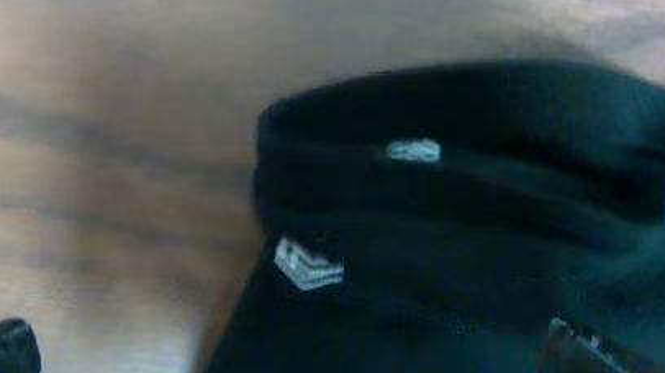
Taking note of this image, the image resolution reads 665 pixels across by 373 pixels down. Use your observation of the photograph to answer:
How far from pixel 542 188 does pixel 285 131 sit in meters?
0.068

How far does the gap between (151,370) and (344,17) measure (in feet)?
0.384

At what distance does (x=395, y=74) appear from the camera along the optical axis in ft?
0.492

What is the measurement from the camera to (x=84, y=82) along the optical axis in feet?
0.498

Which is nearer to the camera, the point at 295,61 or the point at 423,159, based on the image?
the point at 423,159

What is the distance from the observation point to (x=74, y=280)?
0.147 meters

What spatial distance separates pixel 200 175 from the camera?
0.153m

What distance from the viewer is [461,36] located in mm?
163

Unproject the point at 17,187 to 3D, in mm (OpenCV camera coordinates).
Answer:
(-92, 0, 148)

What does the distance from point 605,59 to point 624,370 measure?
117 millimetres

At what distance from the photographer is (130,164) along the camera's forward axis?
0.496 feet

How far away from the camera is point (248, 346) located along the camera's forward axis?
0.449 feet

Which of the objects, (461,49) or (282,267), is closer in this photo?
(282,267)

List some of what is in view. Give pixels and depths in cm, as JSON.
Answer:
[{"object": "white label", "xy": [307, 265], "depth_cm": 13.7}]

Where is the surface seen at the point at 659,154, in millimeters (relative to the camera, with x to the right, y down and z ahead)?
(90, -9, 153)

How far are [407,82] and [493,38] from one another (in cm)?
3.8

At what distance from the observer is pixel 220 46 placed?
15.6cm
